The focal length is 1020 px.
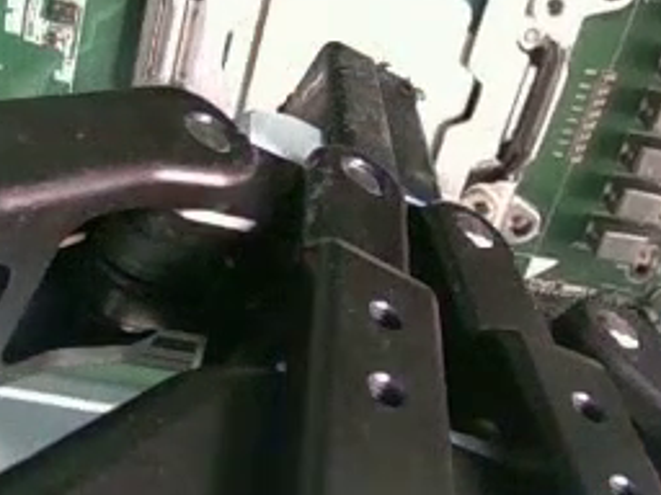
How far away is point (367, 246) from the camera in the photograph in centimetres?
10.8

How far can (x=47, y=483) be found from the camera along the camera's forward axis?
6.9 cm

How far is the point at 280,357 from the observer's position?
92 millimetres

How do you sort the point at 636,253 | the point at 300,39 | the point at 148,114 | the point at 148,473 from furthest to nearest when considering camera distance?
the point at 636,253 → the point at 300,39 → the point at 148,114 → the point at 148,473

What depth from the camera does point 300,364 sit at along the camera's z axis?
0.085 m

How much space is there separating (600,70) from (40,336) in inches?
5.86

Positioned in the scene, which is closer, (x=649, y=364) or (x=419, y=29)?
(x=649, y=364)

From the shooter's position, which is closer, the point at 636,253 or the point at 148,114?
the point at 148,114

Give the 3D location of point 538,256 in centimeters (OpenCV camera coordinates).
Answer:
(4.8, 0.2, 24.0)

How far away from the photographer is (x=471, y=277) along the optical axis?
4.55 inches

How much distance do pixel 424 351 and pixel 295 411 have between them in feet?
0.051

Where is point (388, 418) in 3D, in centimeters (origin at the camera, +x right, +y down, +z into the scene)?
(0.4, 1.3, 8.1)

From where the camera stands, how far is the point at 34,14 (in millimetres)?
200

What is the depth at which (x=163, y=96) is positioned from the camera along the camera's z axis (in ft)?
0.366

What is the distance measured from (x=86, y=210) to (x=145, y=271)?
1.6 centimetres

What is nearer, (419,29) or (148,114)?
(148,114)

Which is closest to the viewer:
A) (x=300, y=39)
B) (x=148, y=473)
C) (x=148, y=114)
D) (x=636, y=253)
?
(x=148, y=473)

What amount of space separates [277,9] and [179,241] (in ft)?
0.320

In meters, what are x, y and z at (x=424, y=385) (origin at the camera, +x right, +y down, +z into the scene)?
(0.008, 0.011, 0.087)

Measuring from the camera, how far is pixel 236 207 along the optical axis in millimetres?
110

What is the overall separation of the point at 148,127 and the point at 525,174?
13.7 centimetres

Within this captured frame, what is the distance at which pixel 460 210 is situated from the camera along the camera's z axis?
0.132m

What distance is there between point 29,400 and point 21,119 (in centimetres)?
15.4
